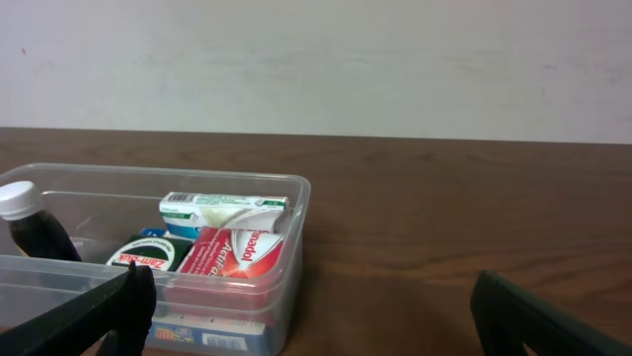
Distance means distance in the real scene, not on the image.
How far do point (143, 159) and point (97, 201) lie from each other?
0.230 meters

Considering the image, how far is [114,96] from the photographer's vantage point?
0.648 meters

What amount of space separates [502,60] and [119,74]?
69.2 cm

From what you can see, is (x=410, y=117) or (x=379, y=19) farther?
(x=410, y=117)

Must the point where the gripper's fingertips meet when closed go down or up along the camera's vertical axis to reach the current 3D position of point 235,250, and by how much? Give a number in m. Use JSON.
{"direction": "down", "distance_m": 0.024}

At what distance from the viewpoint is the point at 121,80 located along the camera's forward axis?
627mm

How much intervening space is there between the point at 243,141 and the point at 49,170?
0.320 m

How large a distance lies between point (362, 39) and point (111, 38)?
46.1 centimetres

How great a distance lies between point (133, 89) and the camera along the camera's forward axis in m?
0.632

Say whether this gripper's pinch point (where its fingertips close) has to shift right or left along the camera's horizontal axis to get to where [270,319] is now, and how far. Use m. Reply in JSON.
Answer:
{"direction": "left", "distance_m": 0.029}

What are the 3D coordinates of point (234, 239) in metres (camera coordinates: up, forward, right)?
(-0.052, 0.265, -0.065)

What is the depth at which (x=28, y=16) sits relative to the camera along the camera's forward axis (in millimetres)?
594

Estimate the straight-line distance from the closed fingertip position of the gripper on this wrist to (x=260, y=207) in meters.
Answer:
0.195

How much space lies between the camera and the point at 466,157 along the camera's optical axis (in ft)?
1.735

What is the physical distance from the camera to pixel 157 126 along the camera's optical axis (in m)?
0.666

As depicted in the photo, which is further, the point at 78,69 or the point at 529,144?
the point at 78,69

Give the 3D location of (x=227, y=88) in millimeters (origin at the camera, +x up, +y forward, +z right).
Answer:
(165, 599, -160)

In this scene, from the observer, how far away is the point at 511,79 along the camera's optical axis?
1.728ft

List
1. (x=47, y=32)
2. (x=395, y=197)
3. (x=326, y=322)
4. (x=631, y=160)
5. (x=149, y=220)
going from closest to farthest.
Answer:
(x=326, y=322) → (x=149, y=220) → (x=395, y=197) → (x=631, y=160) → (x=47, y=32)

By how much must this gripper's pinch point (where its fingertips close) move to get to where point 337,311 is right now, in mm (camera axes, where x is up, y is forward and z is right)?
(-84, 189, 22)

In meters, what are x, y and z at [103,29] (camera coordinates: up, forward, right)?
(0.270, 0.581, -0.385)

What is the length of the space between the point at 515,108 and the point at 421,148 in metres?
0.174

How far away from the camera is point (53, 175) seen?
1.087 ft

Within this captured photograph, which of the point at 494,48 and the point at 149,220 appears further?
the point at 494,48

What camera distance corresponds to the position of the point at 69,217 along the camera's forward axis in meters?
0.360

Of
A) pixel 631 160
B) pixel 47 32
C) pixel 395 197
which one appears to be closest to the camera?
pixel 395 197

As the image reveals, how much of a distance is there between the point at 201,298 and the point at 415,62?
49.0cm
